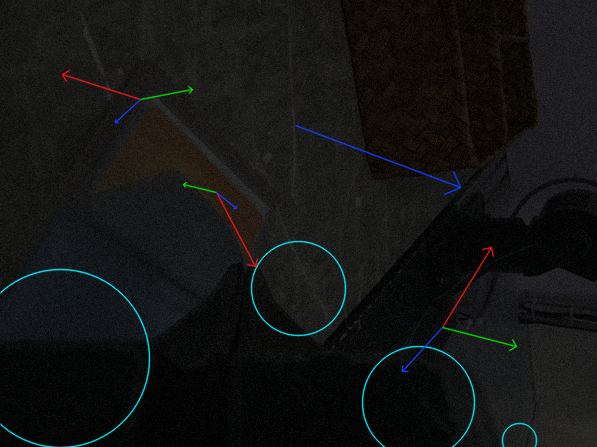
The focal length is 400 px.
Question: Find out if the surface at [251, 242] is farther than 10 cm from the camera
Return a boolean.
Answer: true

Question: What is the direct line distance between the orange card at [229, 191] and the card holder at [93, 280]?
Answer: approx. 8.5 cm

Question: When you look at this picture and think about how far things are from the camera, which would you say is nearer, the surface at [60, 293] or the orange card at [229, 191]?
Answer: the surface at [60, 293]

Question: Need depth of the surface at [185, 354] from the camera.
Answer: approx. 7.0 cm

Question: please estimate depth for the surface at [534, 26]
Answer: approx. 60.6 cm

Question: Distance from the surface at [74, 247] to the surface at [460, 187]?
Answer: approx. 46.8 cm

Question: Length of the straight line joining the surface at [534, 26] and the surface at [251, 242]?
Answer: approx. 60.3 cm

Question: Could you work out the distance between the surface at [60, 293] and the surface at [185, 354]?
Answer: approx. 10.4 cm

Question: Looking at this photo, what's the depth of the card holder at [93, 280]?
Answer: approx. 15.5 cm

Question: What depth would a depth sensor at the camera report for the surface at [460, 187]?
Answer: approx. 51.7 cm

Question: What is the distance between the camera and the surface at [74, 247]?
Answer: approx. 15.1 cm

